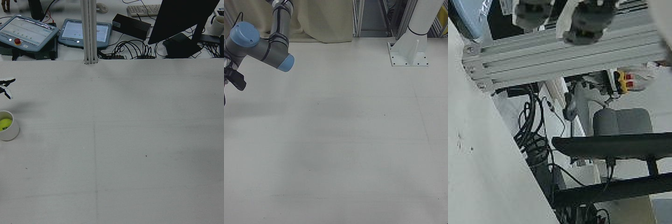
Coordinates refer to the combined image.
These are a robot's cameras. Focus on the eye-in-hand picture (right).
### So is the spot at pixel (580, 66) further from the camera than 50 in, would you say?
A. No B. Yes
A

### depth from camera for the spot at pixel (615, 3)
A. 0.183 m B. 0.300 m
A

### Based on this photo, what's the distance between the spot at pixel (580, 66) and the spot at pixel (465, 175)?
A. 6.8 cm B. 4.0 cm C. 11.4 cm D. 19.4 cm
D

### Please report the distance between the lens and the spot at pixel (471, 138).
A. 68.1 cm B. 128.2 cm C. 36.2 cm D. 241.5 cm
A

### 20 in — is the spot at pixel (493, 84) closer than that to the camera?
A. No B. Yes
A

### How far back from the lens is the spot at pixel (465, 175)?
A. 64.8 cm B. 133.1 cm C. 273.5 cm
A

